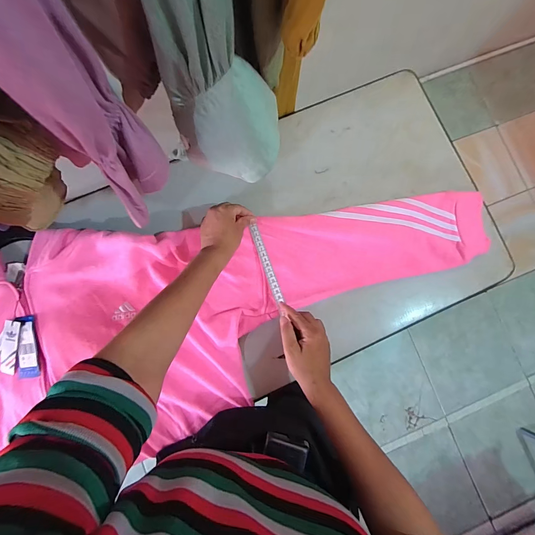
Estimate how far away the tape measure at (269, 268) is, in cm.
50.8
